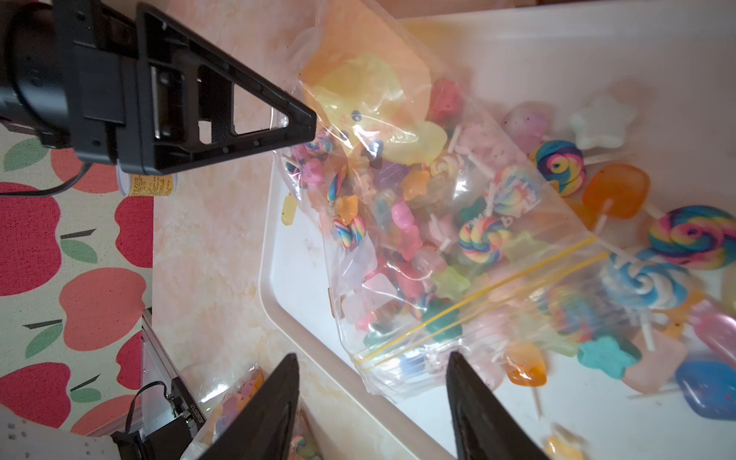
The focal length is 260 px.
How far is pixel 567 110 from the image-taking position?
0.132 m

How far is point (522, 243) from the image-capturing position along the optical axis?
0.131 m

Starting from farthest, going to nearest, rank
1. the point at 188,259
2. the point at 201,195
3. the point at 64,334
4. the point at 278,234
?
the point at 64,334 → the point at 188,259 → the point at 201,195 → the point at 278,234

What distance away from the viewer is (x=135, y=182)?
401 millimetres

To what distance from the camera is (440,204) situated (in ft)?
0.494

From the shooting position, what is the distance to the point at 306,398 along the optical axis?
275 mm

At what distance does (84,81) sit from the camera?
97 millimetres

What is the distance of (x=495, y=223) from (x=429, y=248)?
38 millimetres

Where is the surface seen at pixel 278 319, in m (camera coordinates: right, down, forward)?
(-0.101, 0.101, 0.284)

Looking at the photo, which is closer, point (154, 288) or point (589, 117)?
point (589, 117)

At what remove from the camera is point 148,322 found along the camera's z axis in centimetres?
60.3

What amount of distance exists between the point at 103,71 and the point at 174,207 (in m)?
0.437

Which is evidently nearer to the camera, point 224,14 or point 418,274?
point 418,274

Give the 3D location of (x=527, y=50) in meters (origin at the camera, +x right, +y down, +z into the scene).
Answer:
(0.085, -0.087, 0.139)

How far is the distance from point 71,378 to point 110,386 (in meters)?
0.087

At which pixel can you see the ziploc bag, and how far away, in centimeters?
[437,223], 15.0 centimeters

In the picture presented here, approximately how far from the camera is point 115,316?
1.917 feet

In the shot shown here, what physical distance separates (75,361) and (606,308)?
89.2 centimetres
